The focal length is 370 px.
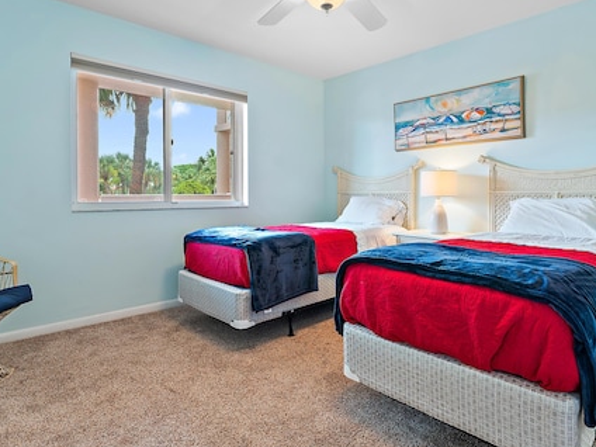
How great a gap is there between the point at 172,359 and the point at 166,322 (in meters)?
0.74

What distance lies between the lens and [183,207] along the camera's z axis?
3690mm

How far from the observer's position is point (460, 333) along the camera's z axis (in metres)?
1.39

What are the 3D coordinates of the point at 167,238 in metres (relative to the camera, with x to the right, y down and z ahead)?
(-1.17, 0.12, 3.61)

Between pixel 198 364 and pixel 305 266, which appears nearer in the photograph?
pixel 198 364

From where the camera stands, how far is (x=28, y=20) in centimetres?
286

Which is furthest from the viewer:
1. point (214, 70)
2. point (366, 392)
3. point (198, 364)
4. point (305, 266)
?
point (214, 70)

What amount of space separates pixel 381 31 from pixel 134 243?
2869mm

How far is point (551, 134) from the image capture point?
2764 mm

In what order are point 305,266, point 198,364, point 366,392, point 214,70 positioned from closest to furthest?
point 366,392 → point 198,364 → point 305,266 → point 214,70

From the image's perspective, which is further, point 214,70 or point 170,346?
point 214,70

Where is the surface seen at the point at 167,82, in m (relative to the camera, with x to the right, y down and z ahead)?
(-1.17, -1.31, 3.53)

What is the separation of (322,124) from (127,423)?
3796mm

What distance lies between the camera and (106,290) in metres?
3.30

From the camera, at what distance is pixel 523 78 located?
9.40ft

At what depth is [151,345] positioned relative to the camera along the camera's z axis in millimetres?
2753

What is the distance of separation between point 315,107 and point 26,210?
3103 mm

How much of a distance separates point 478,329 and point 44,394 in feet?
7.15

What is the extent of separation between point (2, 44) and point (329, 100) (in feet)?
10.2

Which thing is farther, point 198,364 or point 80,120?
point 80,120

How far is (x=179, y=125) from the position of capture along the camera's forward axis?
12.4 ft

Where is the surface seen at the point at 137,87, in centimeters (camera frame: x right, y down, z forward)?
(-143, -124, 351)

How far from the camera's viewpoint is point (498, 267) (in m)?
1.45
